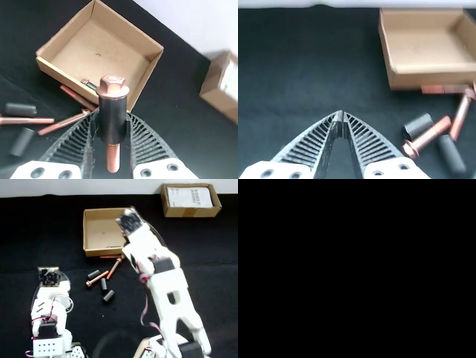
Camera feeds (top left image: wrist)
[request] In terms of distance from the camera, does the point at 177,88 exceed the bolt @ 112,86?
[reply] yes
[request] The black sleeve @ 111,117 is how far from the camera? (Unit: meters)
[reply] 0.113
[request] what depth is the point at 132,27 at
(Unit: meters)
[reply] 0.313
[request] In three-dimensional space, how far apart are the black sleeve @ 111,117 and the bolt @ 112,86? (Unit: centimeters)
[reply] 2.2
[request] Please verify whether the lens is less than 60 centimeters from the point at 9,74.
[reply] yes
